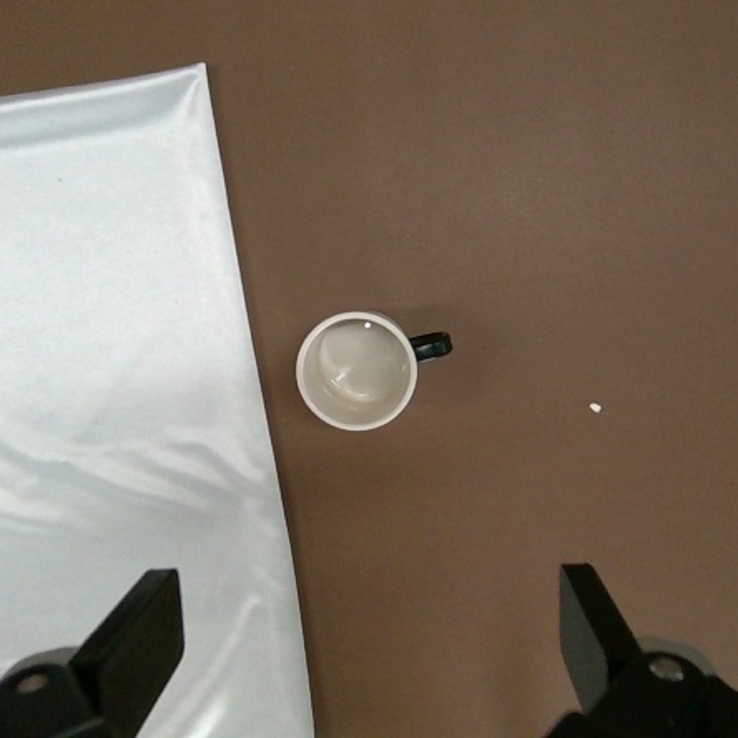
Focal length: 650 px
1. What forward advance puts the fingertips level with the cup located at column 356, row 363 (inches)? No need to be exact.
17 in
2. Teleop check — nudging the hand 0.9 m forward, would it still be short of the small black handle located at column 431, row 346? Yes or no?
no
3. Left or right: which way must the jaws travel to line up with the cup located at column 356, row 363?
left
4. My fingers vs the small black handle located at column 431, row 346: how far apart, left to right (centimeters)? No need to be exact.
3 cm to the right
